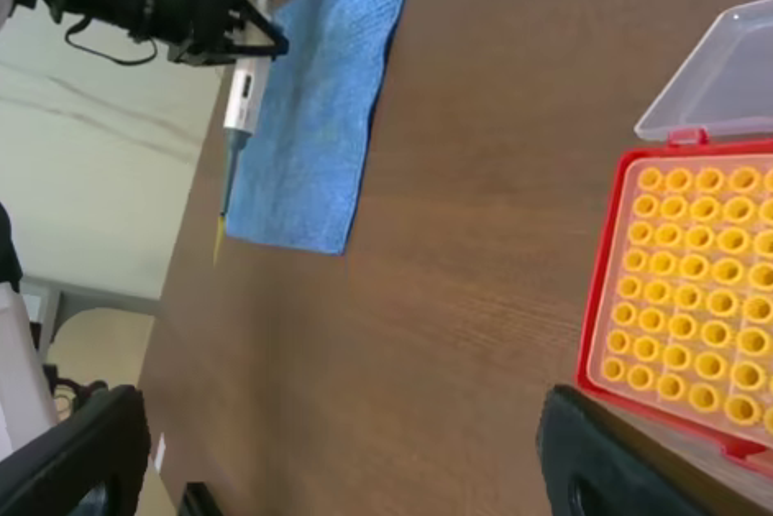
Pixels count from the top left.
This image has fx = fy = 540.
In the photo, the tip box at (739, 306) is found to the right of the gripper.
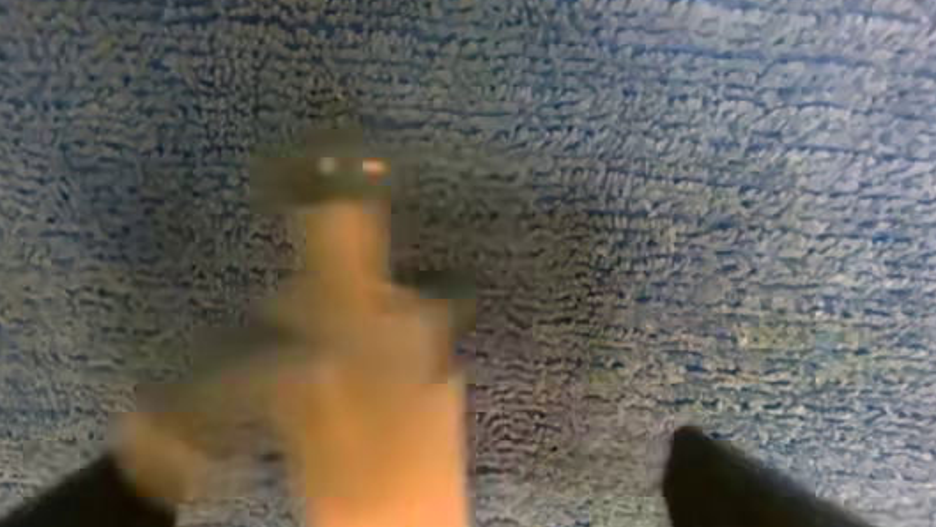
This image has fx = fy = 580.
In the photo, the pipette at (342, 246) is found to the left of the gripper.
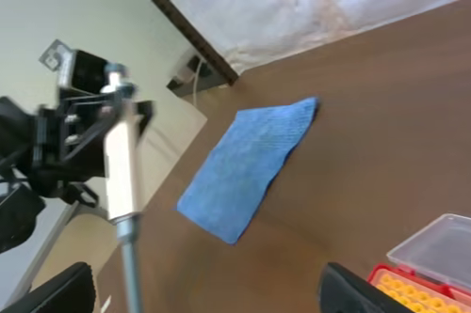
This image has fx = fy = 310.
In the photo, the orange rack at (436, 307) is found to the right of the gripper.
